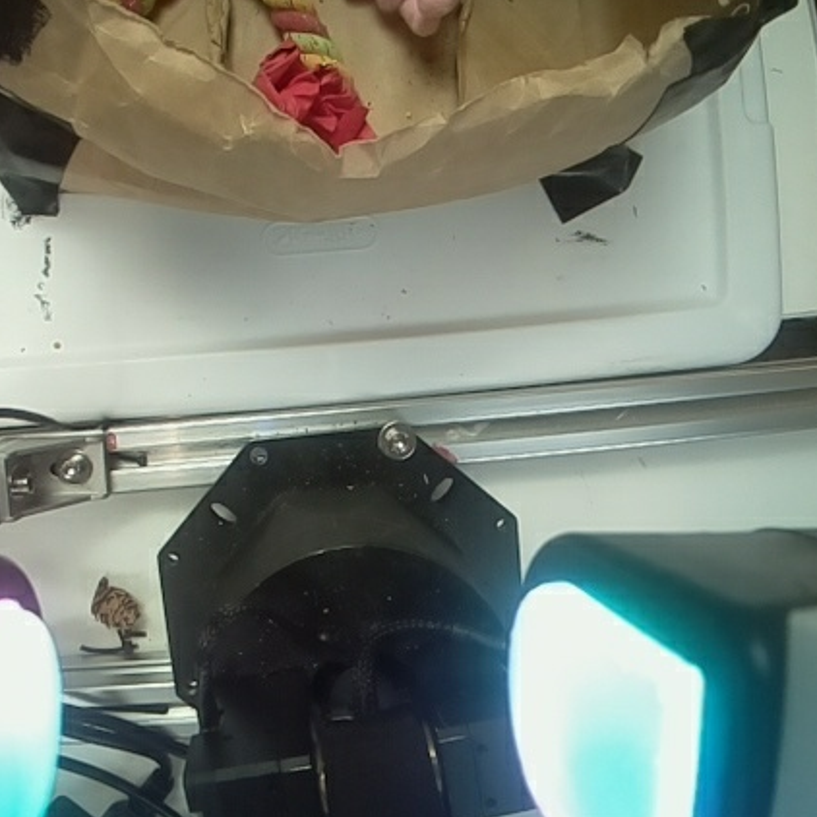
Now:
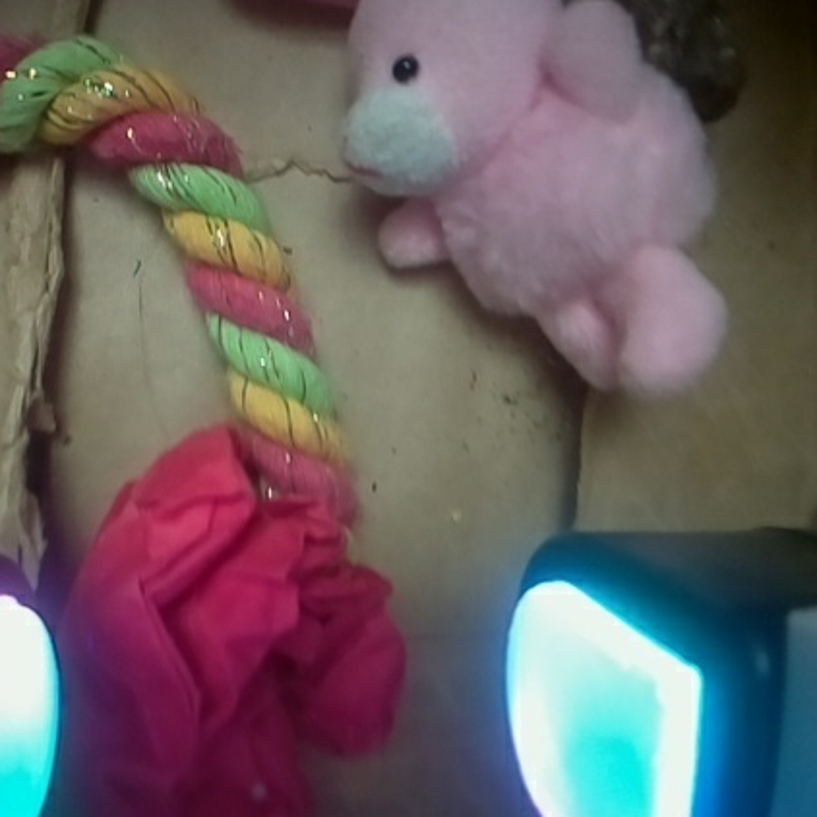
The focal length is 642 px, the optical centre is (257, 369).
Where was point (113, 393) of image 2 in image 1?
[246, 67]
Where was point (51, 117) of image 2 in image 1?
out of view
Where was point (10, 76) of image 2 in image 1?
out of view
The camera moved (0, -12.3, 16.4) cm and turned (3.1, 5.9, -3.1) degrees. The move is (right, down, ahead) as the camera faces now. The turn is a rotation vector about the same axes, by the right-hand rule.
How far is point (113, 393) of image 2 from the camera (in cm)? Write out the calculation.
Match in image 1: (246, 67)
Lens distortion: small
With the camera's turn undone = (246, 67) rotated by (-3.1, -5.9, 3.1) degrees = (196, 105)
Disparity in y = 105 − 393 = -288 px
Pixels from centre = 105 − 369 = -264 px
Depth = (focal length × move down − pixels from centre × move ahead) / disparity = (642 × (-12.3) − (-264) × 16.4) / (-288) = (-7896.6 − (-4329.6)) / (-288) = -3567 / (-288) = 12.4 cm
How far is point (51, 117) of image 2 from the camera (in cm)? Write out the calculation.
Match in image 1: out of view, so can't triangulate
Estimated depth ≈ 10.4 cm
